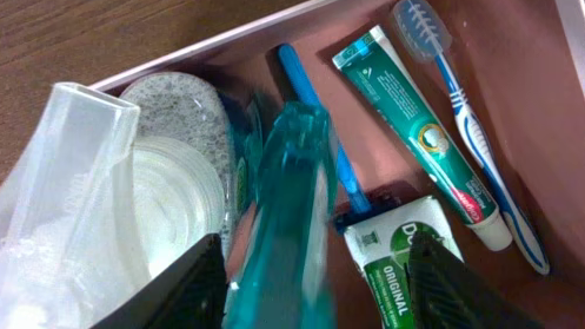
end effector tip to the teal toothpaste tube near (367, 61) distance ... 148 mm
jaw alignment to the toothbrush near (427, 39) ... 60 mm to the right, then 17 mm up
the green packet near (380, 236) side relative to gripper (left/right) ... right
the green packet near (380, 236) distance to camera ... 215 mm
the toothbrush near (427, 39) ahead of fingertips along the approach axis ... 141 mm
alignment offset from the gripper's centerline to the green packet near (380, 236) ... 34 mm to the right, then 83 mm down
